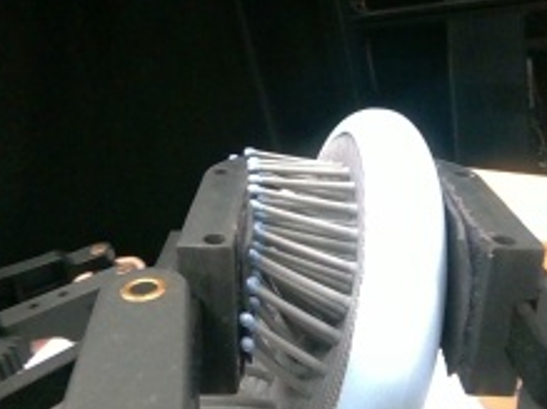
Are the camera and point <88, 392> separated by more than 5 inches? nope
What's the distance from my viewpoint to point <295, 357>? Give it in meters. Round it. I'd say 0.09 meters.
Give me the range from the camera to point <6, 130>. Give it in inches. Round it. Around 44 inches.
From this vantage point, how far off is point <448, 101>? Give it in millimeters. Close to 1399 millimeters.
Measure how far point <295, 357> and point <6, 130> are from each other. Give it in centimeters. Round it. Close to 117 centimeters.
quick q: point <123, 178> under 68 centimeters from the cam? nope
